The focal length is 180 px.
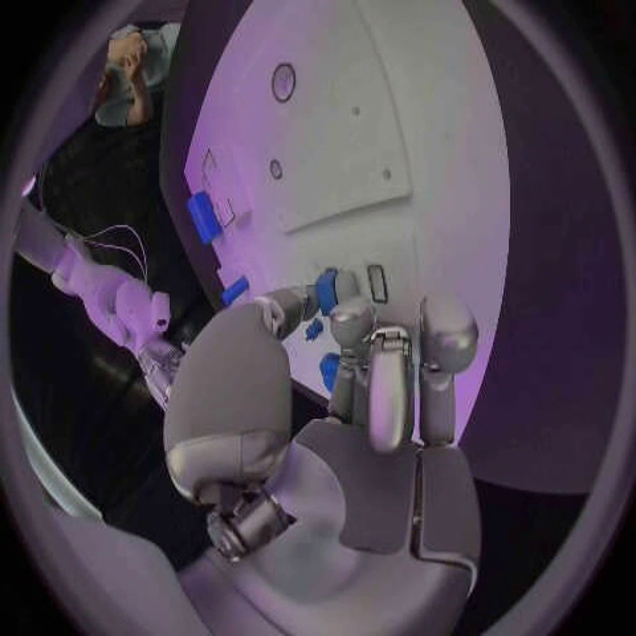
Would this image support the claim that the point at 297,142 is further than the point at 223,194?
No

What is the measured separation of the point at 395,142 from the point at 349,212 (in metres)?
0.048

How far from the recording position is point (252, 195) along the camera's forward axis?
15.1cm

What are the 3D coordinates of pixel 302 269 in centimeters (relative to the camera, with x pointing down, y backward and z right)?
(-3.6, -16.4, -1.7)

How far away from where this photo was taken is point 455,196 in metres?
0.067

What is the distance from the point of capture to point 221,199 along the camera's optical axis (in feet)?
0.531

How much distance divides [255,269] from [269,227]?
0.237 feet

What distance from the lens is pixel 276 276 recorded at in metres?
0.199

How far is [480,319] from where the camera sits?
3.35 inches

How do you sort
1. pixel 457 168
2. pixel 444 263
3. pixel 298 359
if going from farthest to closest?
pixel 298 359 → pixel 444 263 → pixel 457 168

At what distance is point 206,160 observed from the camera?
14.2 centimetres

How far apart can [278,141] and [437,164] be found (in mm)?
103

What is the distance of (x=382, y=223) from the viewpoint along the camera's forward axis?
10.0cm

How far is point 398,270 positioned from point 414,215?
0.029 meters

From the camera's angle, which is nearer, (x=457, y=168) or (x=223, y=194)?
(x=457, y=168)

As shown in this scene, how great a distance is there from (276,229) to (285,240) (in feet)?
0.043

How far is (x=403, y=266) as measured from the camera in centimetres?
10.1

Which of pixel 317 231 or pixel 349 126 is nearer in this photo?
pixel 349 126

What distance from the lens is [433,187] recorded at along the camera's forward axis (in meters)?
0.072

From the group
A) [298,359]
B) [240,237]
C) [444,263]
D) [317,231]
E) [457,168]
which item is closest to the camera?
[457,168]

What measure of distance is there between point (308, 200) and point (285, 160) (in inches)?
1.17

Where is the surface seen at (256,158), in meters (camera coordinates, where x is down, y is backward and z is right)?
(-0.107, -0.121, -0.054)

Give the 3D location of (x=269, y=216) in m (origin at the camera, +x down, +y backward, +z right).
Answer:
(-0.076, -0.154, -0.048)
